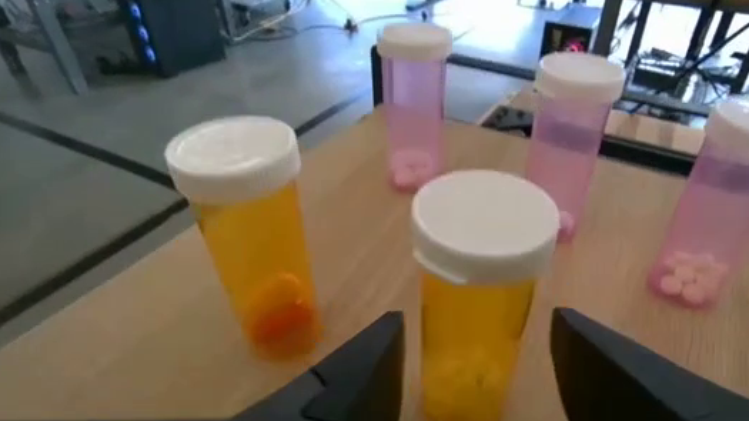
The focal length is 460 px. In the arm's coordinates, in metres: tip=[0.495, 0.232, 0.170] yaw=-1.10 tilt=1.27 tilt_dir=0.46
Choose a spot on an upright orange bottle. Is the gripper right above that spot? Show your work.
Upright orange bottle: pixel (480, 297)
Going straight down, the gripper lands at: (476, 330)
Gap right in the image ≈ -0.002 m
Gap up in the image ≈ -0.018 m, ignoring height (the point only appears above the landing spot because of the viewpoint)
Image right, in the arm's axes = (cos(yaw), sin(yaw)) = (cos(-1.10), sin(-1.10)) = (0.454, -0.891)
Image up, in the arm's axes = (-sin(yaw), cos(yaw)) = (0.891, 0.454)
Move = gap right * image right + gap up * image up = -0.002 * (0.454, -0.891) + (-0.018) * (0.891, 0.454) = (-0.017, -0.006) m
New position = tip + move = (0.495, 0.232) + (-0.017, -0.006) = (0.478, 0.226) m
Distance to move = sqrt((-0.017)^2 + (-0.006)^2) = 0.018 m
Lined up (within 0.02 m)? 0.018 < 0.02, so yes
